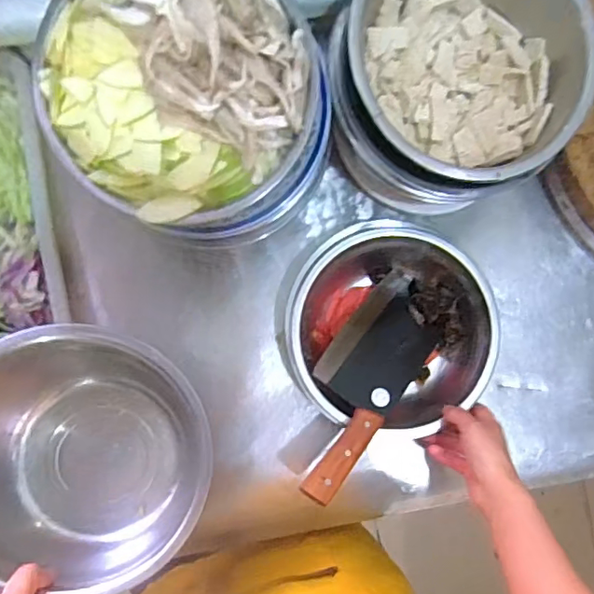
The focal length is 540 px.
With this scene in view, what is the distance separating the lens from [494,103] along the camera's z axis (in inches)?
23.68

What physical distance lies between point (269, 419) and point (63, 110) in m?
0.370

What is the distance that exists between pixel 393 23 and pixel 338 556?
1.842ft

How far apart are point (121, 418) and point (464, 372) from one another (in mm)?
388

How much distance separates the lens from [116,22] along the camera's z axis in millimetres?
511

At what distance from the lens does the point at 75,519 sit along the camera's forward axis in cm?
53.8

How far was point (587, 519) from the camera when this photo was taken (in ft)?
4.660

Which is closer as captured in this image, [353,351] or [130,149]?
[130,149]

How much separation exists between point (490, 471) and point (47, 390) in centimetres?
44.4

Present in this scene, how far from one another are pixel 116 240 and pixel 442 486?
0.516 meters

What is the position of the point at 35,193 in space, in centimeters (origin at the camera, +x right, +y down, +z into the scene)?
(-28.6, -10.6, 67.6)

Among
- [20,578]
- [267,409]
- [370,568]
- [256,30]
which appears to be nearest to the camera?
[20,578]

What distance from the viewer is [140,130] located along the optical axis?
0.504m

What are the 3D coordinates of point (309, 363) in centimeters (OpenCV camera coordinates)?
(1.7, 7.9, 60.8)

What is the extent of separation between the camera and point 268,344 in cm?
67.1

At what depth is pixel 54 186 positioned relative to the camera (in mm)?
680

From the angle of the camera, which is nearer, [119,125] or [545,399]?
[119,125]

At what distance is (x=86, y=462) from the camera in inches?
22.22

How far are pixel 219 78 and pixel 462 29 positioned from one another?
28.8cm

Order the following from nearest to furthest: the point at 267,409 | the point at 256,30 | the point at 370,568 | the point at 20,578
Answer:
1. the point at 20,578
2. the point at 256,30
3. the point at 370,568
4. the point at 267,409

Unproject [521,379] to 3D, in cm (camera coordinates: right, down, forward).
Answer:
(29.2, 10.8, 66.3)

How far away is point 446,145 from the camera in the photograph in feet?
1.926

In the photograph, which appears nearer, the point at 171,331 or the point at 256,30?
the point at 256,30
